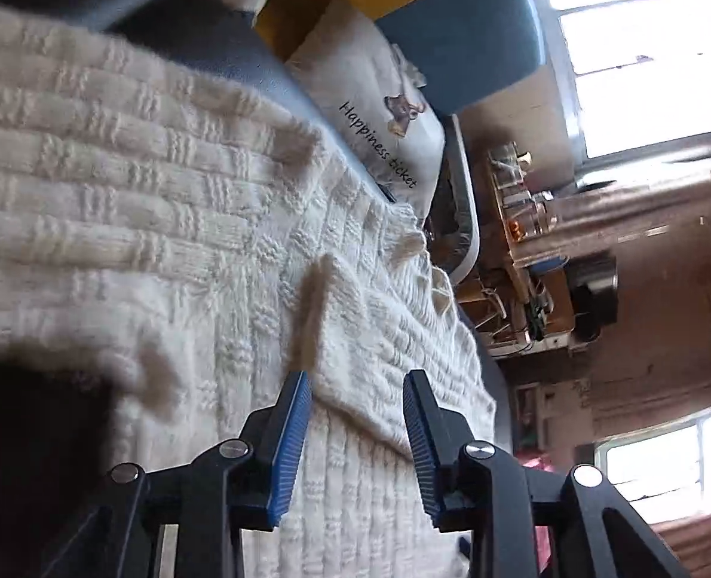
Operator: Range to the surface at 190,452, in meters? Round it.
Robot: 0.11 m
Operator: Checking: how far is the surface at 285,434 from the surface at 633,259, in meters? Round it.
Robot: 2.74 m
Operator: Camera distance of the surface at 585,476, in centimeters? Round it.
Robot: 6 cm
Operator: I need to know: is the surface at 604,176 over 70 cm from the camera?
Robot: Yes
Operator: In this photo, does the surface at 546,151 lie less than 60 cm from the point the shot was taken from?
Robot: No
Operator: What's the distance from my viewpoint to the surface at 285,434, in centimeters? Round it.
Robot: 8 cm
